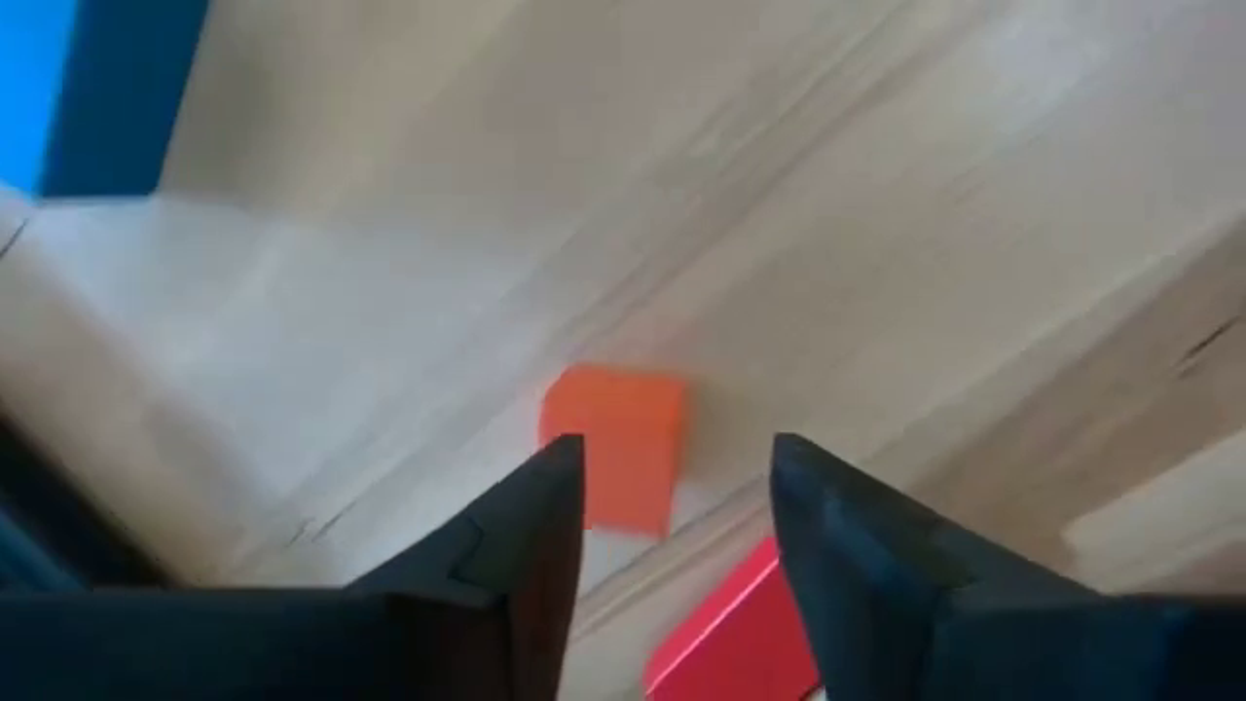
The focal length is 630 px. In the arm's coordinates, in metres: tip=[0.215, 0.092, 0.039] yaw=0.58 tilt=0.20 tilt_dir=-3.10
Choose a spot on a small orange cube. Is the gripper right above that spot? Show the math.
Small orange cube: at (614, 448)
Spot straight below the gripper: (705, 377)
Error right in the image ≈ -0.021 m
Error up in the image ≈ -0.014 m
Image right, in the arm's axes = (cos(yaw), sin(yaw)) = (cos(0.58), sin(0.58)) = (0.836, 0.548)
Image up, in the arm's axes = (-sin(yaw), cos(yaw)) = (-0.548, 0.836)
Move = error right · image right + error up · image up = -0.021 · (0.836, 0.548) + (-0.014) · (-0.548, 0.836) = (-0.010, -0.023) m
Target = tip + move = (0.215, 0.092) + (-0.010, -0.023) = (0.205, 0.069) m
Length of the move = √((-0.010)² + (-0.023)²) = 0.025 m
Lined up (within 0.02 m)? 0.025 ≥ 0.02, so no
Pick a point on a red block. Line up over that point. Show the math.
Red block: at (731, 624)
Spot straight below the gripper: (705, 377)
Error right in the image ≈ 0.009 m
Error up in the image ≈ -0.067 m
Image right, in the arm's axes = (cos(yaw), sin(yaw)) = (cos(0.58), sin(0.58)) = (0.836, 0.548)
Image up, in the arm's axes = (-sin(yaw), cos(yaw)) = (-0.548, 0.836)
Move = error right · image right + error up · image up = 0.009 · (0.836, 0.548) + (-0.067) · (-0.548, 0.836) = (0.044, -0.051) m
Target = tip + move = (0.215, 0.092) + (0.044, -0.051) = (0.259, 0.041) m
Length of the move = √(0.044² + (-0.051)²) = 0.067 m
Lined up already (within 0.02 m)? 0.067 ≥ 0.02, so no
